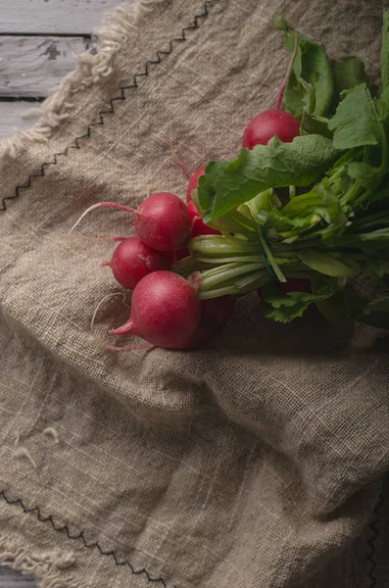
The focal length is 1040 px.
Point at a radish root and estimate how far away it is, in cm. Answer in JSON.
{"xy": [287, 75], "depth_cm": 48.2}
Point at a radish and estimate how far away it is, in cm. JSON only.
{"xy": [156, 220], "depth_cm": 46.4}
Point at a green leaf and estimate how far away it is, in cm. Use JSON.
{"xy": [264, 171], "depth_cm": 42.7}
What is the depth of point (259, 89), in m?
0.511
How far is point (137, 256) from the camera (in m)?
0.475
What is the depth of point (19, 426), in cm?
50.6
